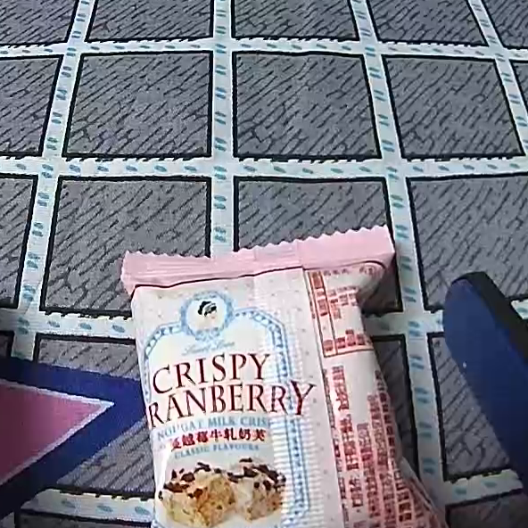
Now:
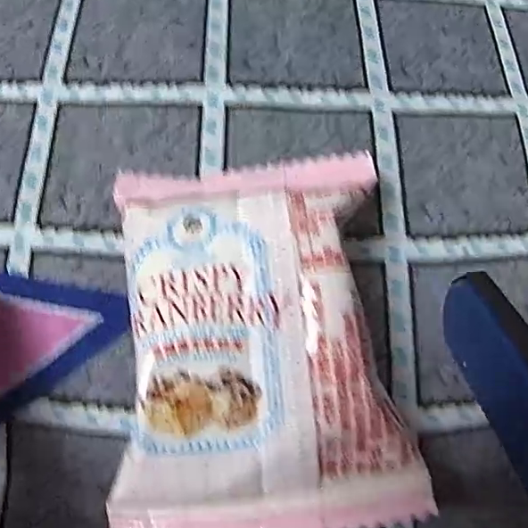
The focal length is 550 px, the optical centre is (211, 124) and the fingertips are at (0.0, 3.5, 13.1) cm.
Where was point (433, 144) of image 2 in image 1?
[448, 209]
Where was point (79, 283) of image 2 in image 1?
[87, 367]
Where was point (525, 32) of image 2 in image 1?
out of view
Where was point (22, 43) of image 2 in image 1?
[19, 112]
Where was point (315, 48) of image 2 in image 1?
[324, 114]
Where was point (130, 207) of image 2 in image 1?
[139, 289]
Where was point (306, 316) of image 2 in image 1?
[330, 401]
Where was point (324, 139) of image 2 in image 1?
[337, 211]
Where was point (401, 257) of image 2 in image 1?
[421, 330]
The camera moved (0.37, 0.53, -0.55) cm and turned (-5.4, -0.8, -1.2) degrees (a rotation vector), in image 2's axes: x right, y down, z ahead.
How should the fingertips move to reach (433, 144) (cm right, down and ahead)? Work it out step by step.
Match in image 1: (448, 209)
Lens distortion: too large to triangulate
Depth ≈ 12.9 cm
Right of the camera ≈ 5.5 cm
Down from the camera ≈ 0.5 cm
Offset = (right, down, depth) − fingertips = (5.5, 0.5, 12.9) − (0.0, 3.5, 13.1) = (5.5, -3.0, -0.2) cm
Is that point where the fingertips would close? no
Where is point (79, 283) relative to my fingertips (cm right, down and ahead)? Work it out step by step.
Match in image 1: (87, 367)
Lens distortion: too large to triangulate
Depth ≈ 11.3 cm
Right of the camera ≈ -2.9 cm
Down from the camera ≈ 3.4 cm
Offset = (right, down, depth) − fingertips = (-2.9, 3.4, 11.3) − (0.0, 3.5, 13.1) = (-2.9, -0.1, -1.8) cm
Is that point where the fingertips would close? maybe
